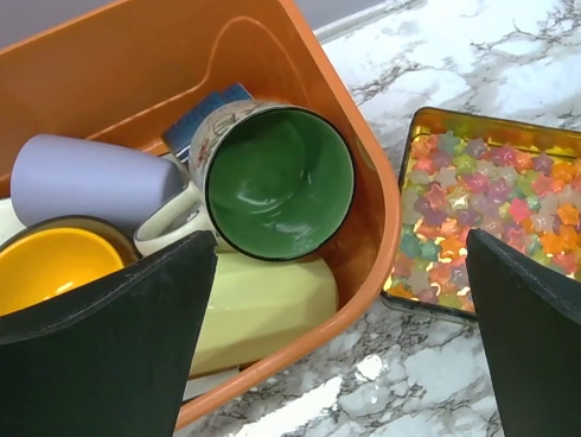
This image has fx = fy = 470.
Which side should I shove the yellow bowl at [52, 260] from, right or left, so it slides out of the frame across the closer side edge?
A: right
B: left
A: right
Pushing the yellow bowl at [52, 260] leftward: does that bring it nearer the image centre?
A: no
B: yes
A: no
